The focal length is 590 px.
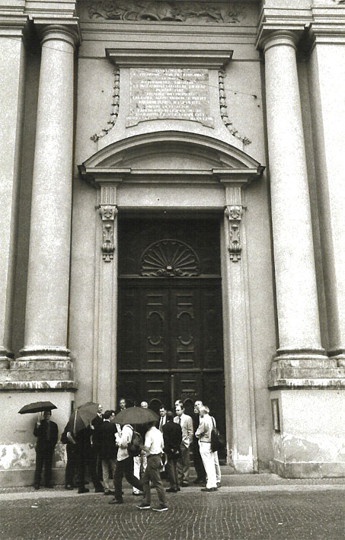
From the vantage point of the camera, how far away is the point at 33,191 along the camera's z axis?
13188mm

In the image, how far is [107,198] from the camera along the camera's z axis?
13750mm

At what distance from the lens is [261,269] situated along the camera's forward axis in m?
13.7

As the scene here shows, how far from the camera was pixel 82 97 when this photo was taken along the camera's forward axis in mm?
14508

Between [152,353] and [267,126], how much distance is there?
6.06m

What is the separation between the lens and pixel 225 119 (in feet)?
47.5

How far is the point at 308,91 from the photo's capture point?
14586 millimetres

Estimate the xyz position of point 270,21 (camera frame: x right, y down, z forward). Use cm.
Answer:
(237, -600, 1419)

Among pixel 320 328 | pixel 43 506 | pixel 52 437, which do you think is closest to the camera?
pixel 43 506

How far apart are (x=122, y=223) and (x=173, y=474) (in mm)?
6518

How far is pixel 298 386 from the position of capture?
38.5 feet

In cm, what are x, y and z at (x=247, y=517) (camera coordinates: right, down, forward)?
(102, 338, 801)

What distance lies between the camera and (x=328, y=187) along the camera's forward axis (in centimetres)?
1327

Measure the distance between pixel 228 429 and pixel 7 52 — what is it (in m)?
10.1

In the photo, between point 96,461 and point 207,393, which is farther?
point 207,393

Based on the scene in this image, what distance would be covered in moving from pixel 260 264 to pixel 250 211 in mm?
1328

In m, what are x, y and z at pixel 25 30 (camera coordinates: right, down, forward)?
(-3.47, -5.66, 13.85)

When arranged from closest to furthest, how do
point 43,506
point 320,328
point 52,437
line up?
1. point 43,506
2. point 52,437
3. point 320,328

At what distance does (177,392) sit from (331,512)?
19.4 ft

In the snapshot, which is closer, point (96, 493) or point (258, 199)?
point (96, 493)

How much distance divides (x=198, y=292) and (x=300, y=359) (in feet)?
10.4

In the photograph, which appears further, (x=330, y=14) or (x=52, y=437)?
(x=330, y=14)

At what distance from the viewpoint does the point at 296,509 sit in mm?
8422
